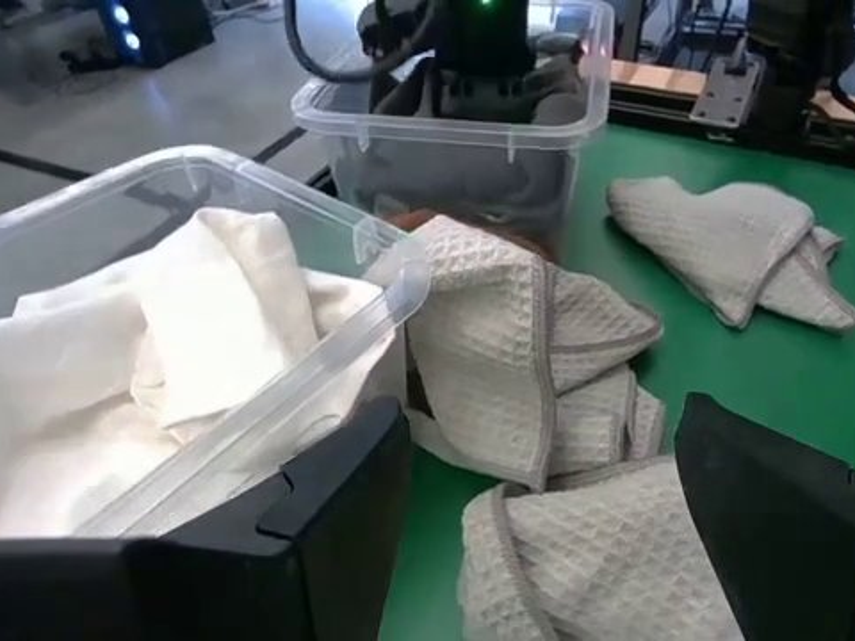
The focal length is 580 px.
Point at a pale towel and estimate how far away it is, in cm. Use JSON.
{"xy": [528, 337], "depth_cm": 24.2}
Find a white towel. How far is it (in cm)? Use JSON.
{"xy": [738, 239], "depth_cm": 43.3}
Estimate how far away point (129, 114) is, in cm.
280.3
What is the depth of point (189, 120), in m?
2.74
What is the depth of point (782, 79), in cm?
57.0
